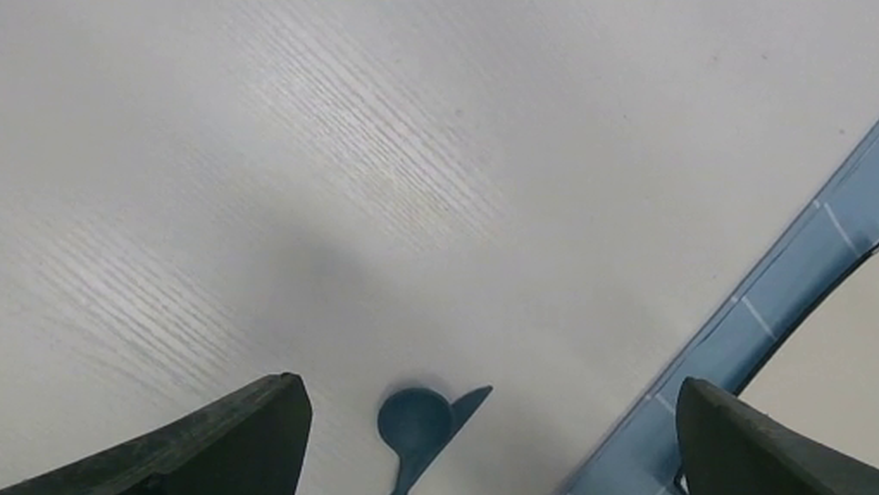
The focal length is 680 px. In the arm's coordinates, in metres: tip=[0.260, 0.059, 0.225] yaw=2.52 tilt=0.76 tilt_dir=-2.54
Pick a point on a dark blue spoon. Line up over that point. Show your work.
Dark blue spoon: pixel (417, 418)
Going straight down, the gripper lands at: (379, 270)
Error right in the image ≈ 0.018 m
Error up in the image ≈ -0.082 m
Image right, in the arm's axes = (cos(yaw), sin(yaw)) = (cos(2.52), sin(2.52)) = (-0.813, 0.582)
Image up, in the arm's axes = (-sin(yaw), cos(yaw)) = (-0.582, -0.813)
Move = error right * image right + error up * image up = 0.018 * (-0.813, 0.582) + (-0.082) * (-0.582, -0.813) = (0.033, 0.077) m
Goal = tip + move = (0.260, 0.059) + (0.033, 0.077) = (0.293, 0.136) m
Distance to move = sqrt(0.033^2 + 0.077^2) = 0.084 m
Lined up before the move (within 0.02 m)? 0.084 >= 0.02, so no
